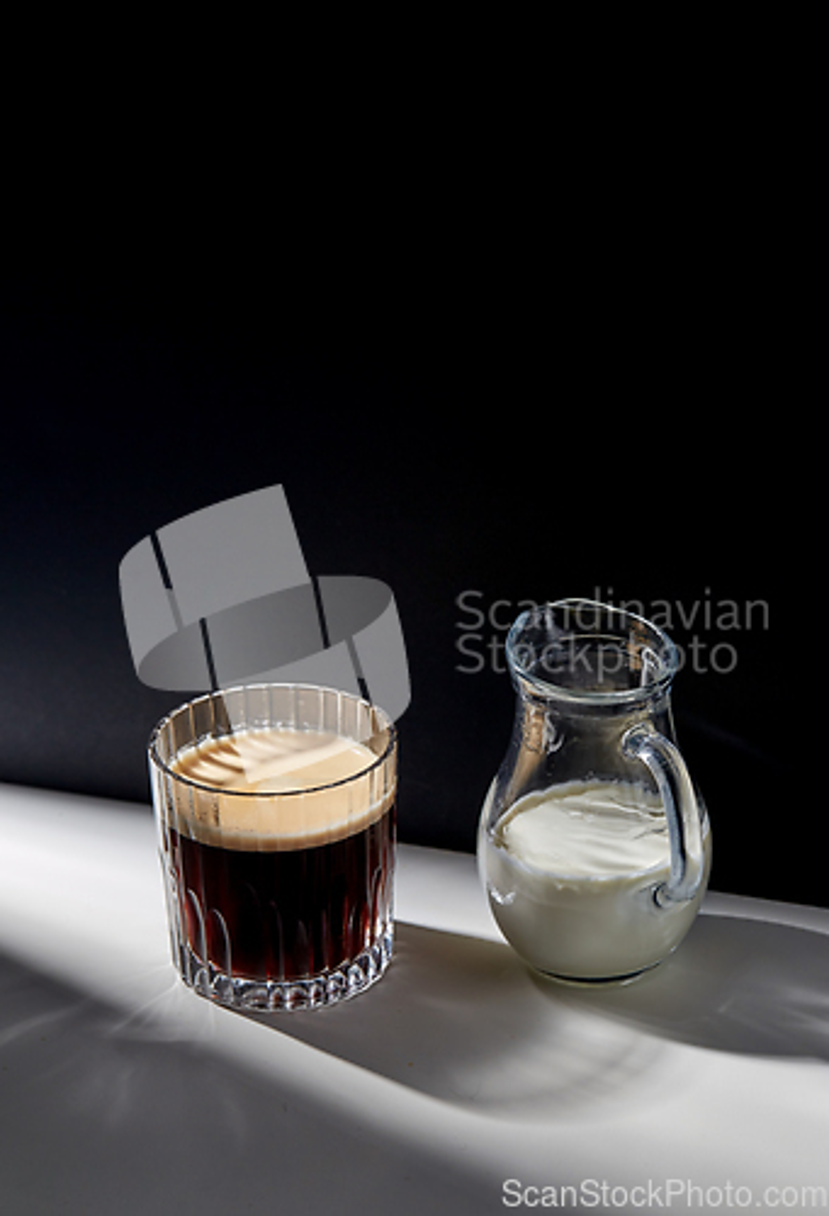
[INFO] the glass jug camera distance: 61.4 cm
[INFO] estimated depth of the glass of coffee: 59.7 cm
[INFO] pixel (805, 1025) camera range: 60.4 cm
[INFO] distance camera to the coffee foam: 61.6 cm
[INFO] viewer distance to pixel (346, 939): 61.8 cm
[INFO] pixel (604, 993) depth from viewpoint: 61.9 cm
